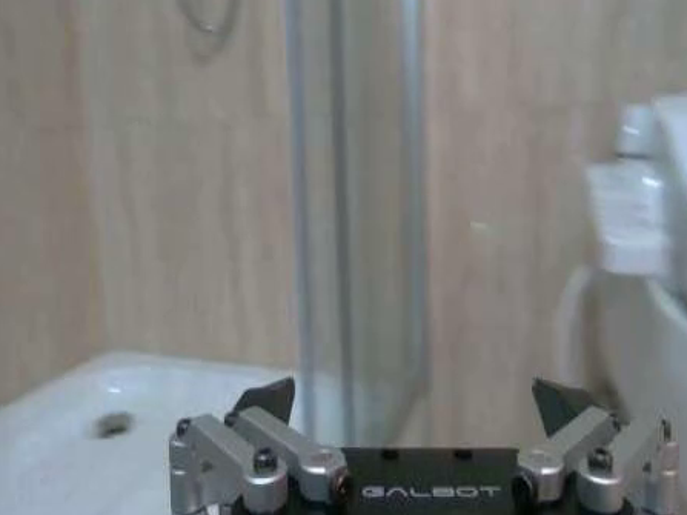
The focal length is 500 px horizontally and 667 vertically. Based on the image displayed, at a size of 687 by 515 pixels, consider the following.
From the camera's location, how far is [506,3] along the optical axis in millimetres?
773

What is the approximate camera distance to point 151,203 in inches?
40.98

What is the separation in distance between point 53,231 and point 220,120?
0.37 metres

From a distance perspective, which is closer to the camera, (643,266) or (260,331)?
(643,266)

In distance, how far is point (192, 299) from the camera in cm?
103.9

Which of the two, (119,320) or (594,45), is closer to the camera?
(594,45)

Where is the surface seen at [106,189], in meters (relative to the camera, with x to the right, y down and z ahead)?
(-0.481, -0.105, 1.067)

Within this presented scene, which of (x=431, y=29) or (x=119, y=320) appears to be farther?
(x=119, y=320)

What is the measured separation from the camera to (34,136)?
1.00 m

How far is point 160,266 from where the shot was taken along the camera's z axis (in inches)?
41.47

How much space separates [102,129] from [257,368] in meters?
0.48

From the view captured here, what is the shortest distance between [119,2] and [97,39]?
0.07 m

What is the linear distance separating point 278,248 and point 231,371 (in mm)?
221

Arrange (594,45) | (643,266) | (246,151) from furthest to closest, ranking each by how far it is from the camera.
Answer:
(246,151) > (594,45) > (643,266)

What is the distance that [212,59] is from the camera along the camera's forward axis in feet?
3.13

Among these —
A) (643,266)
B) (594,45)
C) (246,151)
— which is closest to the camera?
(643,266)

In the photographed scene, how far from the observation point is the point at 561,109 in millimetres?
766

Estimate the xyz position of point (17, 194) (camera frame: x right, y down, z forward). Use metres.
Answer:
(-0.599, -0.089, 0.976)

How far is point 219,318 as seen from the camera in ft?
3.36

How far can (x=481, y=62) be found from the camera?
0.80m

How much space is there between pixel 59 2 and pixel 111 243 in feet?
1.21

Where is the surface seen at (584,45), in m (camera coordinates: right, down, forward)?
(0.381, -0.250, 0.742)
